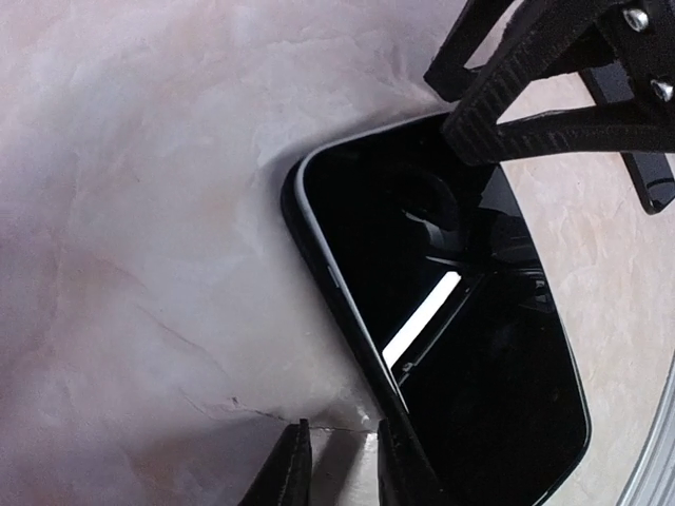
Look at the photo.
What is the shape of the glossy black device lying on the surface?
A rectangle with rounded corners
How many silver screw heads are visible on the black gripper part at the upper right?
Two
What is the distance between the camera and the phone at (474, 348)? Round it. Don't use digits.
Eleven centimetres
distance camera point (473, 370)
Round it. Don't use digits.
Eleven centimetres
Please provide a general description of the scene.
A dark, glossy device resembling a smartphone lies on a pale, pinkish surface with marble-like veining. Black gripper parts extend into view from the upper right and the bottom edge. A bright white streak is reflected in the glossy face of the device.
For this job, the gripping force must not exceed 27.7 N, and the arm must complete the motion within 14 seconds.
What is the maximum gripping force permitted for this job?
27.7 N
Which one is closer up, point (413, 42) or point (380, 189)?
Point (380, 189)
Point (351, 191) or point (613, 448), which one's closer?
Point (351, 191)
